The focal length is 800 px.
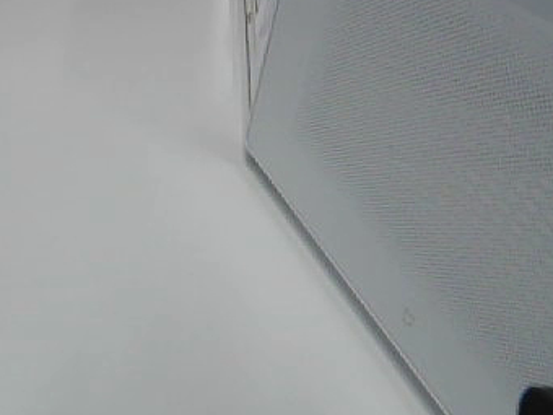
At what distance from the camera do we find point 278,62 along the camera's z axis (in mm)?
484

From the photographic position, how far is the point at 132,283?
17.33 inches

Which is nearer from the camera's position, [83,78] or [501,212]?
[501,212]

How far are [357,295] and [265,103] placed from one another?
13.4cm

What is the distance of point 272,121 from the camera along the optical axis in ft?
1.652

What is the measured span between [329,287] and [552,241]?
0.157 metres

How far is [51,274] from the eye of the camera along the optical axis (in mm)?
434

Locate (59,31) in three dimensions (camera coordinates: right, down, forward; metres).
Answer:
(-0.164, -0.133, 0.602)

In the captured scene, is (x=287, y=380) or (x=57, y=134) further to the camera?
(x=57, y=134)

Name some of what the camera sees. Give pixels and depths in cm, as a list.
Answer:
- door (485, 161): 36.0 cm

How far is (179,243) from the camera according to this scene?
470 millimetres

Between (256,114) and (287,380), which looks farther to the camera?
(256,114)

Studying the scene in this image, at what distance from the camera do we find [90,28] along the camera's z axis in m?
0.611

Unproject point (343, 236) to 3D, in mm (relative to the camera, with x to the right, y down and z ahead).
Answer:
(38, 17, 463)

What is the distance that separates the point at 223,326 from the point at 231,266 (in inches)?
1.78

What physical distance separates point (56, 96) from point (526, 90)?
12.97 inches

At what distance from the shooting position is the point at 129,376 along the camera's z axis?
0.396 metres

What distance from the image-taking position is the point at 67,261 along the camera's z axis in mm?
443
